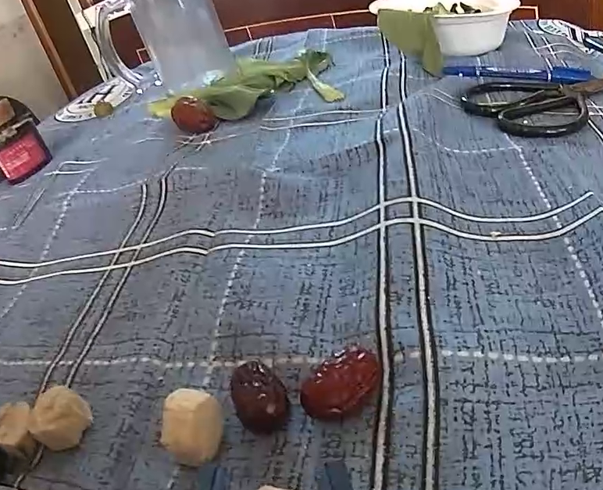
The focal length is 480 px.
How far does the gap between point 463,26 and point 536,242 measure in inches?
10.93

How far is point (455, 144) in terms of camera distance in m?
0.280

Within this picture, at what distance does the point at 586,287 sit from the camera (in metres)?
0.170

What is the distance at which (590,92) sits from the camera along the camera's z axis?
0.322 meters

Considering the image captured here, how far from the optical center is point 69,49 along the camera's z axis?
136.5 cm

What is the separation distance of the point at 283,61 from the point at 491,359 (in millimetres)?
389

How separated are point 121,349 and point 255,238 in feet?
0.280

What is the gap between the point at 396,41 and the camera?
0.412 metres

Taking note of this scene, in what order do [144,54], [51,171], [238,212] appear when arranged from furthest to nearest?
[144,54]
[51,171]
[238,212]

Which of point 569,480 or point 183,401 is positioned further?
point 183,401

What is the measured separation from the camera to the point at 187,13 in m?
0.418

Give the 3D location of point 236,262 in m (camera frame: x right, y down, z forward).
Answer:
(-0.031, 0.008, 0.229)

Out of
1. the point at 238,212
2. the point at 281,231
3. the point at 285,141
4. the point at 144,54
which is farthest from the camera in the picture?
the point at 144,54

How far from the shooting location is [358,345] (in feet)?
0.564

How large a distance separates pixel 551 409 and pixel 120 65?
48.4 centimetres

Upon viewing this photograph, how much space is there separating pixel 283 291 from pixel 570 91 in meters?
0.288

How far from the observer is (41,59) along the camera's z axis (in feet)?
4.910

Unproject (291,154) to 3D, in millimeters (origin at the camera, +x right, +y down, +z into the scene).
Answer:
(-6, -60, 312)

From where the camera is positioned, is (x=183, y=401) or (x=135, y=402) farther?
(x=135, y=402)

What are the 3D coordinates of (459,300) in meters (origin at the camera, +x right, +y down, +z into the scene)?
(0.061, 0.019, 0.179)

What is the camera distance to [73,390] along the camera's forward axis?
18.4cm

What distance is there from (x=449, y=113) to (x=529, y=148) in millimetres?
71

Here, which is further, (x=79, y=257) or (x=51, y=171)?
(x=51, y=171)
